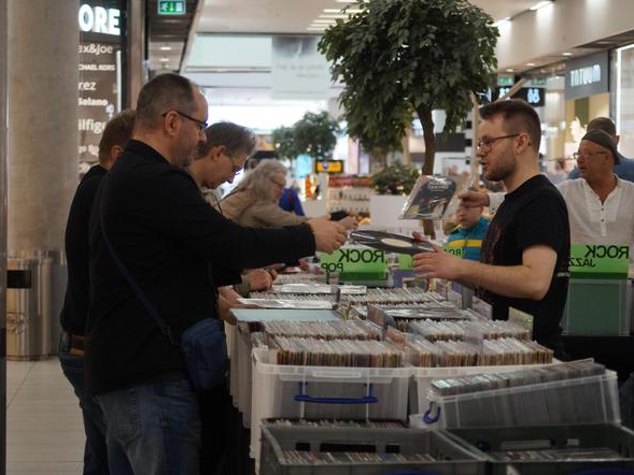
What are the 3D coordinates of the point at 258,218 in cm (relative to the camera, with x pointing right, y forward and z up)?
(-40, 750, 13)

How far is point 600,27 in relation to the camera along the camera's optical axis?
16.5m

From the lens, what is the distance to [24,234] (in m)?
9.58

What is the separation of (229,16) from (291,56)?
8.85 ft

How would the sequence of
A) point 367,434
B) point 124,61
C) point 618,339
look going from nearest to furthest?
point 367,434, point 618,339, point 124,61

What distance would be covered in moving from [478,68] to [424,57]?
0.40 meters

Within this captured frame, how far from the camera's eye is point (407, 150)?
13941 mm

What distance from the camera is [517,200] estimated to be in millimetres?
3680

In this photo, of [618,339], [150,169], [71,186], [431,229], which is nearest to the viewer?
[150,169]

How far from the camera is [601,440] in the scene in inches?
99.7

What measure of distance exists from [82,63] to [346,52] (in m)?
5.29

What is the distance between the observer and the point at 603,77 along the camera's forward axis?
1756cm

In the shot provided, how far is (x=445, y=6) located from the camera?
6.96 metres

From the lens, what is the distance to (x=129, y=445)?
122 inches

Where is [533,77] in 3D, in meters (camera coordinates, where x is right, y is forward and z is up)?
(4.41, 22.33, 3.26)

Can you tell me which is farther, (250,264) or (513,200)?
(513,200)

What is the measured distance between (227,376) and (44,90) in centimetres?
609

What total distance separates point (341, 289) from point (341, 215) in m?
0.68

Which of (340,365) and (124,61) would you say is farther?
(124,61)

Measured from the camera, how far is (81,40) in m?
11.7

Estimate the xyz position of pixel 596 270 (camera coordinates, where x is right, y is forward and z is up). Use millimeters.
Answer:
(1170, 4577, -137)

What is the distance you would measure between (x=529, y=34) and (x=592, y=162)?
15136 millimetres

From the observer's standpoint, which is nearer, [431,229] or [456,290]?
[456,290]
